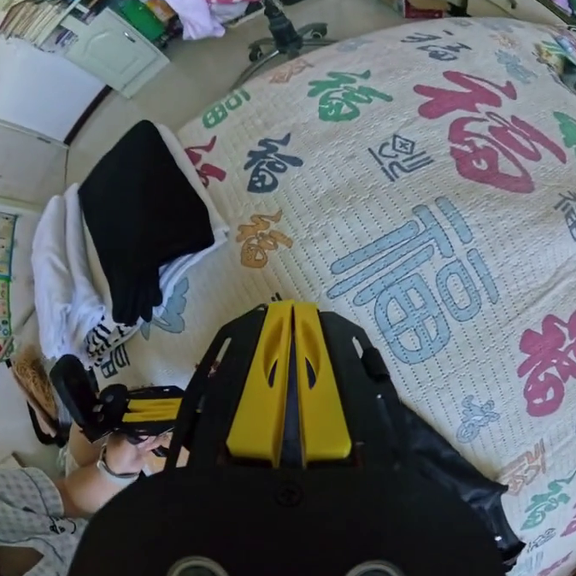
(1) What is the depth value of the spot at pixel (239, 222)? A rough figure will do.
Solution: About 31 centimeters.
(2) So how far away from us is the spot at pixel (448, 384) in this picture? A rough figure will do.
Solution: About 21 centimeters.
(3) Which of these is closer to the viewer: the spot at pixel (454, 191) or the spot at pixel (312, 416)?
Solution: The spot at pixel (312, 416).
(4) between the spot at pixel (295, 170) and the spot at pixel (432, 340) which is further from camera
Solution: The spot at pixel (295, 170).
